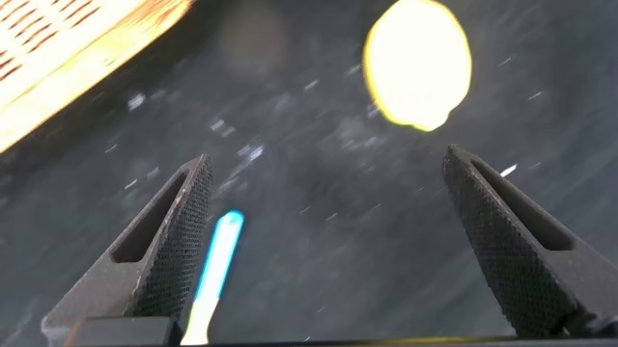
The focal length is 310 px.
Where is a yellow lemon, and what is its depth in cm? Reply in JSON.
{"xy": [417, 61], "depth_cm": 20.3}
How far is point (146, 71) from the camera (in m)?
0.215
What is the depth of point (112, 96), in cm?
21.4
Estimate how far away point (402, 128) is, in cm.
26.2
